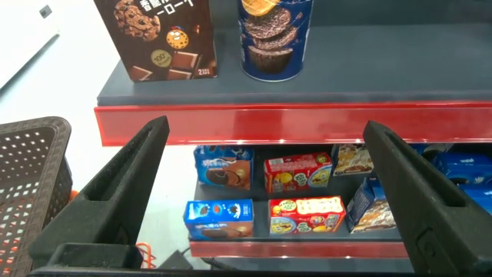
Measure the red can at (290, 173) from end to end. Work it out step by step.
Actual span ≈ 14.0 cm
Edges: (265, 176), (331, 169)
Span in the image = √((331 - 265)² + (176 - 169)²) = 66 px
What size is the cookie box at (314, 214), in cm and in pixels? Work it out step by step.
Actual span ≈ 14.3 cm
Edges: (270, 217), (344, 213)
Span in the image = √((344 - 270)² + (217 - 213)²) = 74 px
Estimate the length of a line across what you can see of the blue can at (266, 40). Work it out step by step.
Actual span ≈ 5.8 cm
Edges: (241, 40), (306, 40)
Span in the image = 306 - 241 = 65 px
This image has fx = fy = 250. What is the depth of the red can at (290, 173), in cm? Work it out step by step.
Depth = focal length · actual span / span in the image = 250 · 14.0 / 66 = 53.0 cm
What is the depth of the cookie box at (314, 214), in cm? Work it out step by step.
Depth = focal length · actual span / span in the image = 250 · 14.3 / 74 = 48.3 cm
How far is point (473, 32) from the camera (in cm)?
29.9
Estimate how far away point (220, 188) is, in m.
0.58
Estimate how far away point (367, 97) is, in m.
0.23
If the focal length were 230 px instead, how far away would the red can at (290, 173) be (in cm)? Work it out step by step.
Depth = focal length · actual span / span in the image = 230 · 14.0 / 66 = 48.8 cm
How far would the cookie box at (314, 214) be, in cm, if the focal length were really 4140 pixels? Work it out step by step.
Depth = focal length · actual span / span in the image = 4140 · 14.3 / 74 = 800.0 cm
